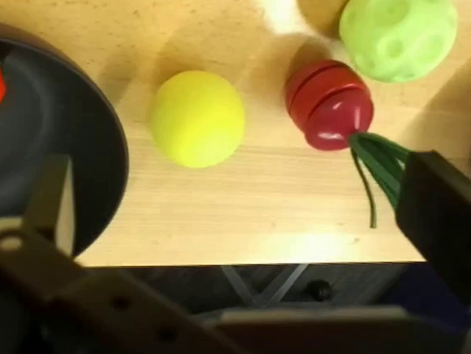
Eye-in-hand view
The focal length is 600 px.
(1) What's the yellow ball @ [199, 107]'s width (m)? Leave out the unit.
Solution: 0.06
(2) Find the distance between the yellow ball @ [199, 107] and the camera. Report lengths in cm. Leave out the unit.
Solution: 34
